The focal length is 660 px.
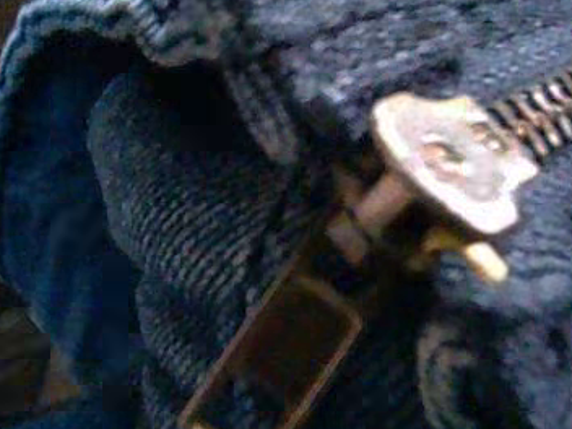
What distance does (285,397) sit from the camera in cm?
6.9

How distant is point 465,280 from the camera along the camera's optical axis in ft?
0.22

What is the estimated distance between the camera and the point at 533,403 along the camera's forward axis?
0.07 metres

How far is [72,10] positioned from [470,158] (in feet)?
0.15

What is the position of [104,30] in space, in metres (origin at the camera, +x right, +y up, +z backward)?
(-0.020, 0.020, -0.070)

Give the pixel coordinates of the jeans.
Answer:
[389, 324]

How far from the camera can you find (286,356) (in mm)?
69

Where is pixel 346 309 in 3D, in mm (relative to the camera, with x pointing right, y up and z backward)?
(6, -10, -69)

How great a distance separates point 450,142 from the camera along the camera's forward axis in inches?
2.76

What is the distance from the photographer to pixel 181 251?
71 millimetres

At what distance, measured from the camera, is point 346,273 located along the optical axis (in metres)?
0.07

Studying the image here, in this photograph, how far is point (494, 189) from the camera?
7.1cm
